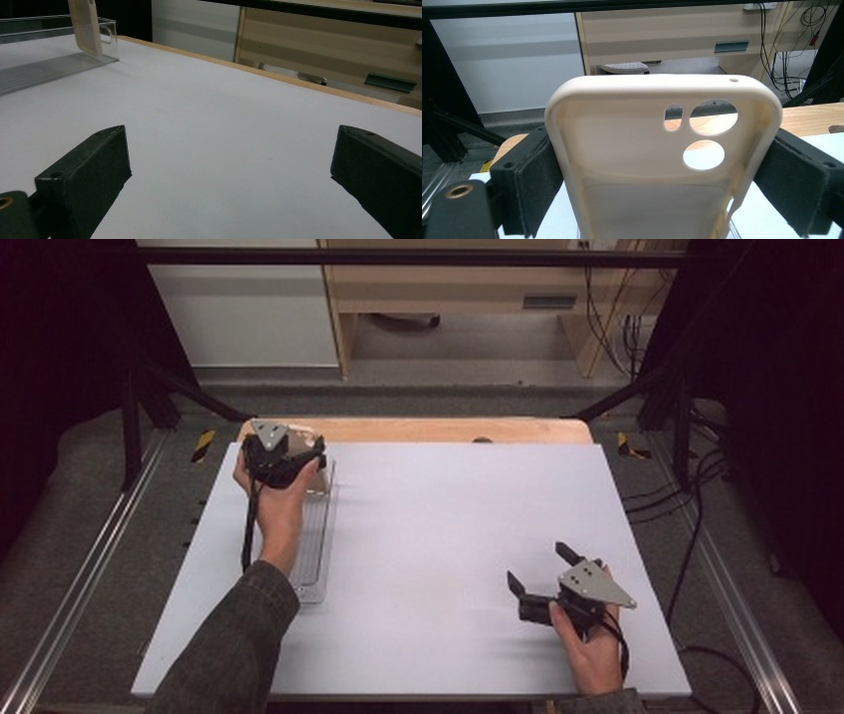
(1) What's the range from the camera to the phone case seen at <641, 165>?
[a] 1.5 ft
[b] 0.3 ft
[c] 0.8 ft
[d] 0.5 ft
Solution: [b] 0.3 ft
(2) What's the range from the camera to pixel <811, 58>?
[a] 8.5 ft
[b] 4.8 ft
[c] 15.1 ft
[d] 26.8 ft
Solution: [b] 4.8 ft
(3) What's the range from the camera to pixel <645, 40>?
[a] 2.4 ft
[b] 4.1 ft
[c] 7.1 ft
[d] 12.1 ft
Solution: [b] 4.1 ft
